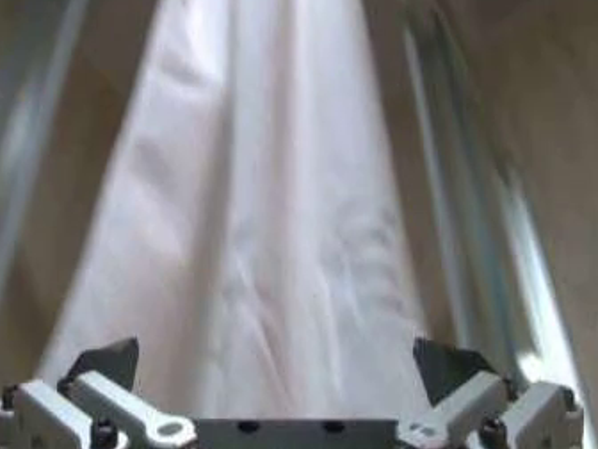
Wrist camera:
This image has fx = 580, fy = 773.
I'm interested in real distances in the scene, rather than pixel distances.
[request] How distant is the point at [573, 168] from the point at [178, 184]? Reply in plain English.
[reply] The straight-line distance between the point at [178, 184] and the point at [573, 168] is 97.7 centimeters.
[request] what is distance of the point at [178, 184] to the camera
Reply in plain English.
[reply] Looking through the camera, the point at [178, 184] is about 43.1 centimeters away.
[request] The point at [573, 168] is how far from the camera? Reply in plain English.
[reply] Judging by eye, the point at [573, 168] is 117.9 centimeters from the camera.
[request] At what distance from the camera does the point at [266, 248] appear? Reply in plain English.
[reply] The point at [266, 248] appears at a camera distance of 38.9 centimeters.
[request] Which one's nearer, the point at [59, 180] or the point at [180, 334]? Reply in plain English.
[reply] Of the point at [59, 180] and the point at [180, 334], the one in front from the camera's view is the point at [180, 334].
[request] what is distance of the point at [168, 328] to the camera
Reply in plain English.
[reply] From where the picture was taken, the point at [168, 328] is about 38.1 centimeters away.
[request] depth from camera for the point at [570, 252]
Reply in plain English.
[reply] The distance from the camera to the point at [570, 252] is 111.4 centimeters.
